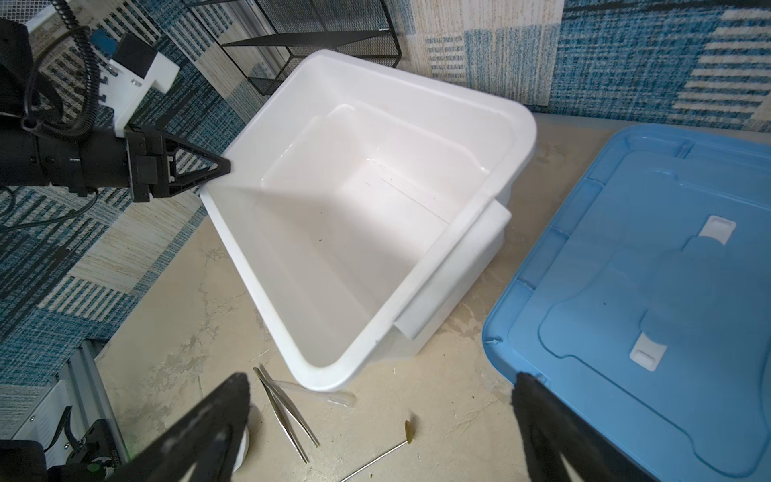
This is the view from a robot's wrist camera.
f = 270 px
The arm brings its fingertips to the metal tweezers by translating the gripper 12.6 cm left, 25.6 cm down and 16.4 cm forward.
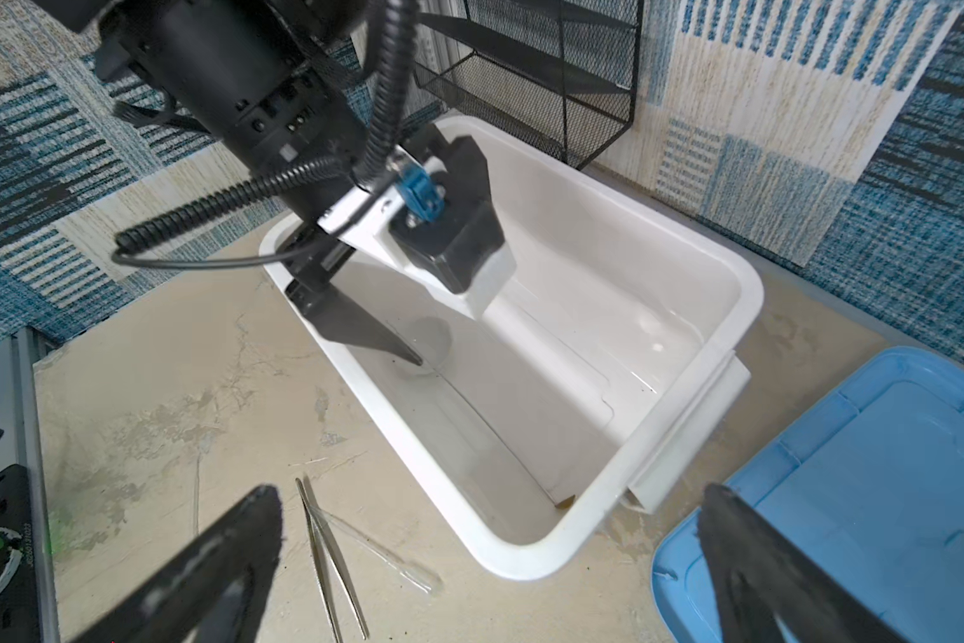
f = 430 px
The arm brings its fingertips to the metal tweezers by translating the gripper 14.4 cm left, 27.5 cm down and 17.5 cm forward.
